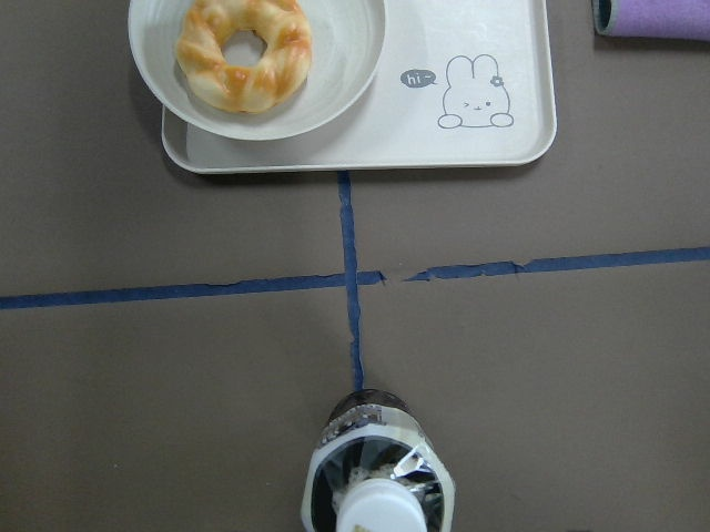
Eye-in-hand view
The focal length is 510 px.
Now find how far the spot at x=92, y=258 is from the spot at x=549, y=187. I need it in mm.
362 mm
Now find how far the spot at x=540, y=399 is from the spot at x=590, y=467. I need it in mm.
58 mm
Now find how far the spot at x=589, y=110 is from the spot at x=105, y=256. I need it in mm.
401 mm
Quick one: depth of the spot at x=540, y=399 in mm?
377 mm
